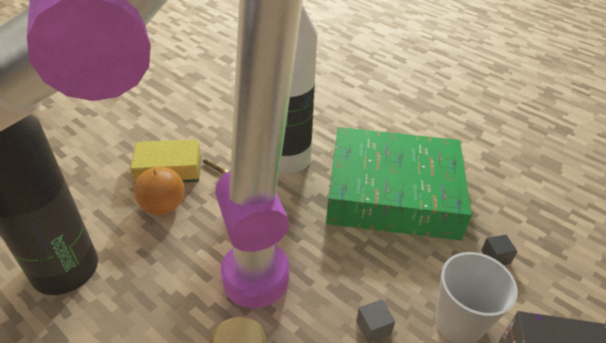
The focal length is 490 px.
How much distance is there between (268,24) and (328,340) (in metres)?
0.394

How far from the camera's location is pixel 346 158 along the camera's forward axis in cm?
75.9

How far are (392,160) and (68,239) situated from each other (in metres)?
0.466

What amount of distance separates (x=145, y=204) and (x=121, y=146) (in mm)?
195

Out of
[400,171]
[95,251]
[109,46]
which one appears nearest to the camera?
[109,46]

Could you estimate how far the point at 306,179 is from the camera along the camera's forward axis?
0.806 meters

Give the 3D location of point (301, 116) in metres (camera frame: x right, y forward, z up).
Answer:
(-0.003, 0.740, 0.083)

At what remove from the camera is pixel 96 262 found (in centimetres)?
66.8

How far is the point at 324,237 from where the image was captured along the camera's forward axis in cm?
71.9

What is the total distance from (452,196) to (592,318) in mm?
234

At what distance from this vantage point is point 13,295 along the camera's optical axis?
63.6 cm

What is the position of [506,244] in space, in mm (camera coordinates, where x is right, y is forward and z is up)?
(283, 681, -101)

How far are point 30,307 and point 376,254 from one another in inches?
18.16

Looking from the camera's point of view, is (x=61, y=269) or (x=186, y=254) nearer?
(x=61, y=269)

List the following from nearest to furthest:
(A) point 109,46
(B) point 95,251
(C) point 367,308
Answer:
1. (A) point 109,46
2. (C) point 367,308
3. (B) point 95,251

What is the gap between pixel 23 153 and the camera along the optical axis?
495mm

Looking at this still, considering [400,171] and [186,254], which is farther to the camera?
[400,171]

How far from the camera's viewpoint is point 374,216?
0.711 meters

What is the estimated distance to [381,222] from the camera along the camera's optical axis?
71.7cm

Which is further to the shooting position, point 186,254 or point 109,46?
point 186,254

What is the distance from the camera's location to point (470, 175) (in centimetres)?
82.3

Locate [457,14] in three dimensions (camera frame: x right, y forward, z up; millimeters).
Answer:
(394, 1254, 402)

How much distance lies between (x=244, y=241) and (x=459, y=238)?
1.132 feet
